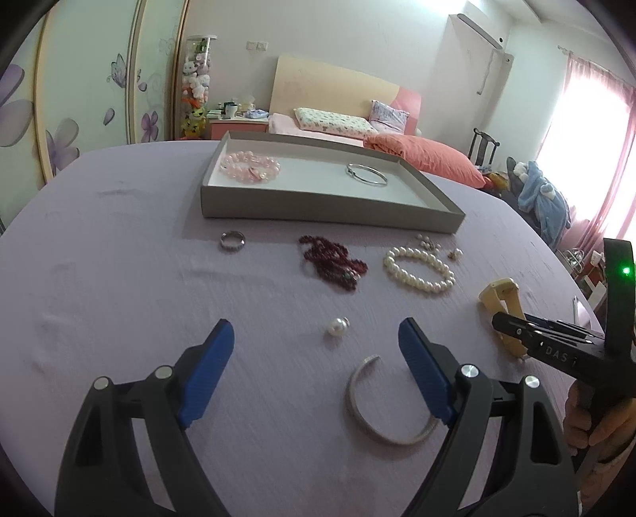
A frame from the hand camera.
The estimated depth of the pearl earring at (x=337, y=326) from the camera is 16 cm.
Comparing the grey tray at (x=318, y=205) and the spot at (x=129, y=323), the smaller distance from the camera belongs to the spot at (x=129, y=323).
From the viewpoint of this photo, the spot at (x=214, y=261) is 18 cm away.
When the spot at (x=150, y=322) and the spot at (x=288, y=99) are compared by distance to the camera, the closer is the spot at (x=150, y=322).
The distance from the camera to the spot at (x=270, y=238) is 22 cm.
